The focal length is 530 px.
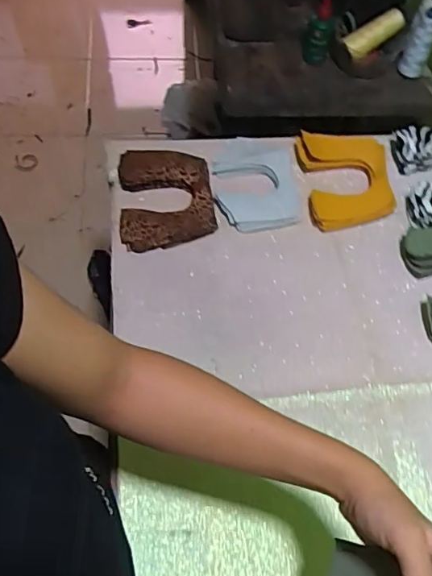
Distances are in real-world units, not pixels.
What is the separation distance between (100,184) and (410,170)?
3.793 ft

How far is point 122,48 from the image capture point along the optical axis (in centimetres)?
224.4

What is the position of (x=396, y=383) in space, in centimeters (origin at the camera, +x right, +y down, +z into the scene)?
(22.9, 12.2, 65.3)

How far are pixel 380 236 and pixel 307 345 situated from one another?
8.51 inches

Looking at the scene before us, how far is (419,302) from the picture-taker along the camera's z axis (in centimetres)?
71.9

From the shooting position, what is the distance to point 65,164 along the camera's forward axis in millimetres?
1863

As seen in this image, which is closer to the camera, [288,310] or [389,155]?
[288,310]

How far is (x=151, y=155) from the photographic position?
0.80m

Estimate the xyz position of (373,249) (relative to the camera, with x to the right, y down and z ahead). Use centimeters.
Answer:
(23.1, -5.5, 76.2)

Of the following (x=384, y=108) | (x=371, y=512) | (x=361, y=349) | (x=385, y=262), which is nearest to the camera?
(x=371, y=512)

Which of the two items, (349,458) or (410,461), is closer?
(349,458)

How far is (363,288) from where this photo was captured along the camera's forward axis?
73.2 centimetres

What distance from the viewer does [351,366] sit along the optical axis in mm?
660

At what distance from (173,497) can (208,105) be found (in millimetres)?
1498

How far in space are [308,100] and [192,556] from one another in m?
0.77

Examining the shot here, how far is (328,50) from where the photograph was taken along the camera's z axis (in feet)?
3.13

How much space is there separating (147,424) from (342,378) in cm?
33.1

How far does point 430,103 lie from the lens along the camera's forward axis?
94.8cm

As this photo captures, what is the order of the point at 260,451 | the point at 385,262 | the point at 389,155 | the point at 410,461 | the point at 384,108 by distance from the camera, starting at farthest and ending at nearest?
the point at 384,108 → the point at 389,155 → the point at 385,262 → the point at 410,461 → the point at 260,451

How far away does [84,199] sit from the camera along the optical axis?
5.754ft

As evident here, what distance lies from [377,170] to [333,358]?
1.057 feet

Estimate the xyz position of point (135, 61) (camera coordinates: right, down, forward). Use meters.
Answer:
(-0.329, -0.925, 2.210)

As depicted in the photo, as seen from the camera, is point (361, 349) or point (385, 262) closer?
point (361, 349)
